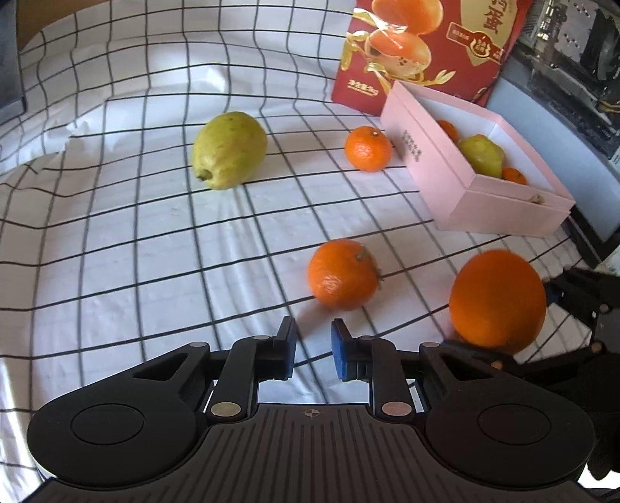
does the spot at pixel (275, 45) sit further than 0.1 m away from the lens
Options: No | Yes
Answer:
Yes
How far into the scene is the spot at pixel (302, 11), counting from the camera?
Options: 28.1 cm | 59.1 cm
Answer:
28.1 cm
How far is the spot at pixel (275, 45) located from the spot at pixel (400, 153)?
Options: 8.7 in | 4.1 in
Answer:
8.7 in
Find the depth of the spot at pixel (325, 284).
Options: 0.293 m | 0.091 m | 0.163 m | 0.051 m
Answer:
0.163 m
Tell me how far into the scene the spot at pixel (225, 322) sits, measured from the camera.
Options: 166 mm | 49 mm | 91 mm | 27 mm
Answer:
166 mm
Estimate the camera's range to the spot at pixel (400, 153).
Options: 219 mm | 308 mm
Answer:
308 mm
